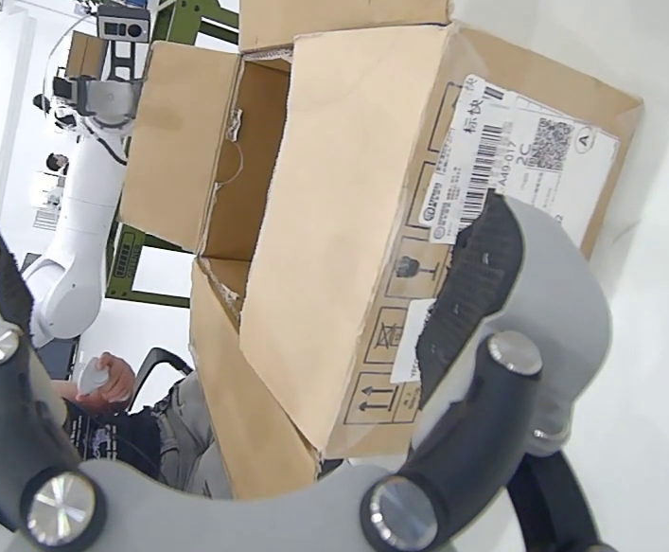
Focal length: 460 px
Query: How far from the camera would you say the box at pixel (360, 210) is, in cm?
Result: 24.5
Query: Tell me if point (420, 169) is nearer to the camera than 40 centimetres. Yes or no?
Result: Yes.
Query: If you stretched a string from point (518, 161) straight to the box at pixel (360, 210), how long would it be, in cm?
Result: 8.7
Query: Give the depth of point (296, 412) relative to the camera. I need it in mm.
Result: 285
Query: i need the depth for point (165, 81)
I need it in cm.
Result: 51.4
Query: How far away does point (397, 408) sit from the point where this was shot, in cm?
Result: 27.8
